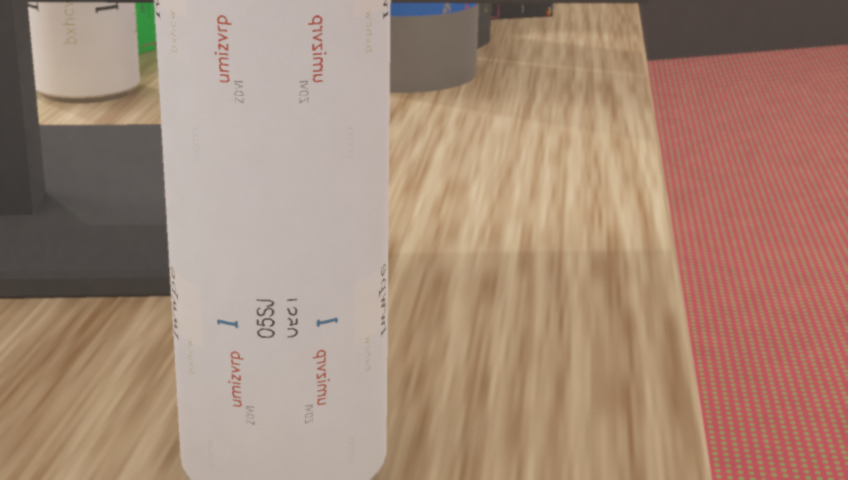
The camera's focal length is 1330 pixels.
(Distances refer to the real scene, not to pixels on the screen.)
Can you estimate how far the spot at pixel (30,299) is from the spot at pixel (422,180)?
It's about 18.2 cm.
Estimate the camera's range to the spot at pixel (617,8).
89.2 cm or so.
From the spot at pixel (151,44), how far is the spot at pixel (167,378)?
Close to 40.3 cm.
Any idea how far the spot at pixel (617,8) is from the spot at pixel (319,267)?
Just about 63.0 cm.
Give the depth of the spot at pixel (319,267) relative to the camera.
I'd estimate 30.2 cm.
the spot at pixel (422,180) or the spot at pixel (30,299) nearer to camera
The spot at pixel (30,299), it seems.
